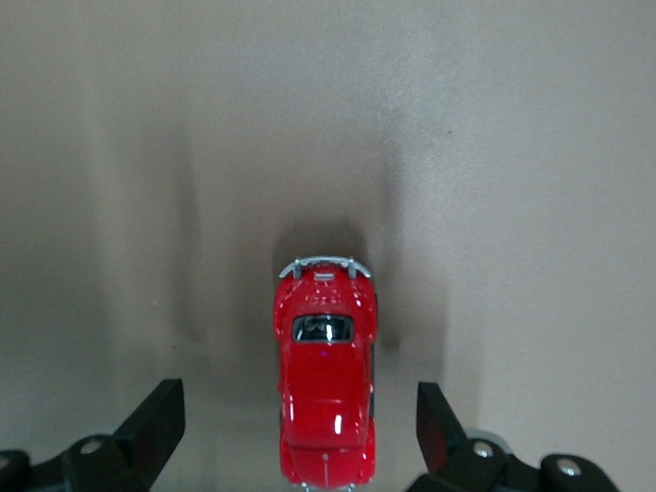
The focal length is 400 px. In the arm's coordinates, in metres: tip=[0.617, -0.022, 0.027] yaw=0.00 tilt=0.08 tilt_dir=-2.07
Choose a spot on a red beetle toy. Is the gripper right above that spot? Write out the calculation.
Red beetle toy: pixel (325, 394)
Going straight down, the gripper lands at: (304, 392)
Error right in the picture ≈ 0.009 m
Error up in the picture ≈ 0.007 m
Picture right, in the arm's axes = (cos(yaw), sin(yaw)) = (cos(0.00), sin(0.00)) = (1.000, 0.000)
Picture up, in the arm's axes = (-sin(yaw), cos(yaw)) = (0.000, 1.000)
Move = error right × picture right + error up × picture up = 0.009 × (1.000, 0.000) + 0.007 × (0.000, 1.000) = (0.009, 0.007) m
Target = tip + move = (0.617, -0.022) + (0.009, 0.007) = (0.626, -0.015) m
Distance to move = √(0.009² + 0.007²) = 0.011 m
Lined up (within 0.02 m)? 0.011 < 0.02, so yes
